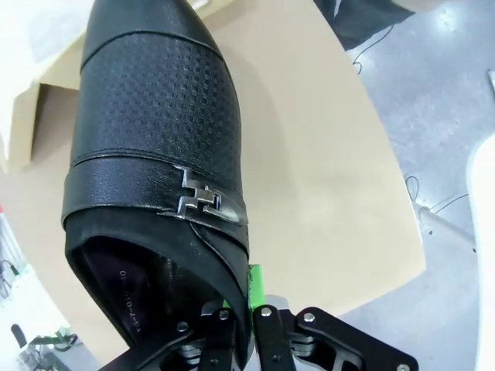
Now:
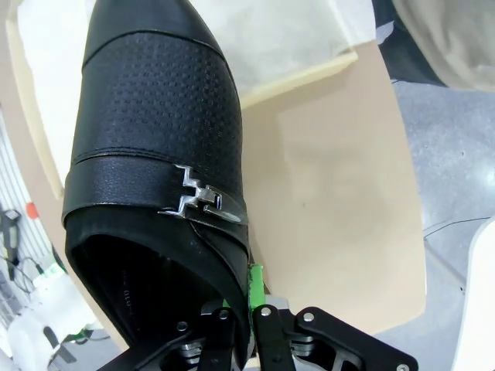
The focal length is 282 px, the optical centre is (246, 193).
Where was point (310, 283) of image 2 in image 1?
[262, 237]
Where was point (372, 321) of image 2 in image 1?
[357, 286]
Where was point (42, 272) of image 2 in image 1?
[17, 273]
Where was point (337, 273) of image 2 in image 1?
[294, 221]
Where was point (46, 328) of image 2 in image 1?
[14, 325]
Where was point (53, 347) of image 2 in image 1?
[21, 346]
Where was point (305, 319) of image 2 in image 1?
on the gripper
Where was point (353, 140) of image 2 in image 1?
[276, 56]
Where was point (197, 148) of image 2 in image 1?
on the gripper
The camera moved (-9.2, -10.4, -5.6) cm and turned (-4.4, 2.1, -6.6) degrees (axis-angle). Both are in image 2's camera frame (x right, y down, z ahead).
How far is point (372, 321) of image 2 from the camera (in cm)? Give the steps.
Same point in image 1: (357, 286)
Lens distortion: too large to triangulate
Estimated depth ≈ 40.7 cm
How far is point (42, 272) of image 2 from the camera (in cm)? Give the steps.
Same point in image 1: (17, 273)
Lens distortion: too large to triangulate
Estimated depth ≈ 55.7 cm
